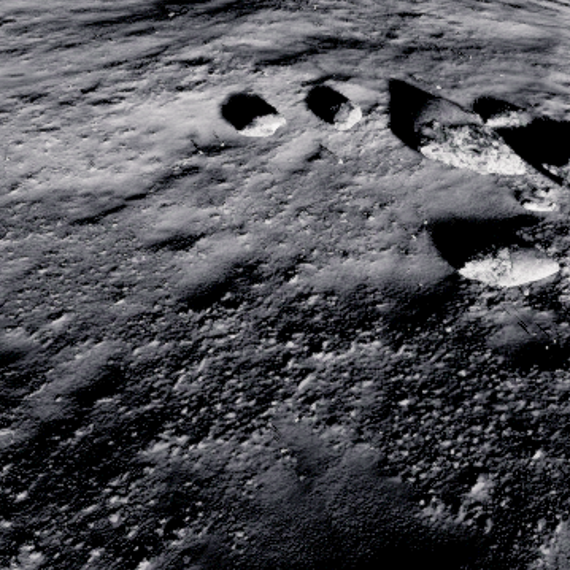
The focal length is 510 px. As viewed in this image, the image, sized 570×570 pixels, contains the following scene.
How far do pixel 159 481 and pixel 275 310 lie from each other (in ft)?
6.29

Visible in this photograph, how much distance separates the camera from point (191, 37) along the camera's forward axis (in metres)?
9.51

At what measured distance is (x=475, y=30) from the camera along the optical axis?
10.7 metres

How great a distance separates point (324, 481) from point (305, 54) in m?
7.67

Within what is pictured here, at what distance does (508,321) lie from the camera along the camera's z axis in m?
5.23

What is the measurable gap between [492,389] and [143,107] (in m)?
6.70

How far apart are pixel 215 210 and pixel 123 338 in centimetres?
211

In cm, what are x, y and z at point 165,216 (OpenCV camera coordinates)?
(-152, -92, 669)

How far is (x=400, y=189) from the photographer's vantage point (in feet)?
21.9

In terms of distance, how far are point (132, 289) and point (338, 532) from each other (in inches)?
130

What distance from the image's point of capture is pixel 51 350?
17.6 ft

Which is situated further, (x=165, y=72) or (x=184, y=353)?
(x=165, y=72)

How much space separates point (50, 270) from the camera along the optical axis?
615 cm

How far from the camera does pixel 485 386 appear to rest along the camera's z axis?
15.4 ft

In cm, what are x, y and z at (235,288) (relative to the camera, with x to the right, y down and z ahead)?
(-52, 1, 577)

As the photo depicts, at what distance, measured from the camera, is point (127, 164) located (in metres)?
7.45

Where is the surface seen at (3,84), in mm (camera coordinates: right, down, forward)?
(-4882, -3530, 8934)

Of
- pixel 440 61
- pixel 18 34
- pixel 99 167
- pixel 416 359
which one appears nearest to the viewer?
pixel 416 359

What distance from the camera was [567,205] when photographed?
6357mm

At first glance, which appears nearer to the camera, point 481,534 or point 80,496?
point 481,534

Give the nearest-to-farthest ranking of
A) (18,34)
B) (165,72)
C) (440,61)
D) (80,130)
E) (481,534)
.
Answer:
(481,534)
(80,130)
(165,72)
(440,61)
(18,34)

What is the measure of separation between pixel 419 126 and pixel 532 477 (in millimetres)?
4982

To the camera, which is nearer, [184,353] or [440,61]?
[184,353]
